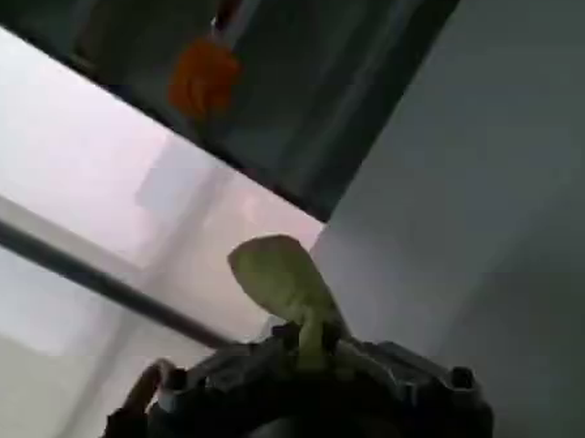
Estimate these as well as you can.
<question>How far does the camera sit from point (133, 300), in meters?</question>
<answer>It's roughly 1.74 meters from the lens.</answer>
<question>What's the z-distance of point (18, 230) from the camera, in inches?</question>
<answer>I'd estimate 64 inches.</answer>
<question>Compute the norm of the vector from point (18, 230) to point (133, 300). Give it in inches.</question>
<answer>Around 20 inches.</answer>
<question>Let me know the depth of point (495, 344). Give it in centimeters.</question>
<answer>That's 28 centimeters.</answer>
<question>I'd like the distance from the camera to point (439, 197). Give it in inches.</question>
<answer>It's about 17 inches away.</answer>
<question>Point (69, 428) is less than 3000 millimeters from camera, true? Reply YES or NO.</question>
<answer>YES</answer>
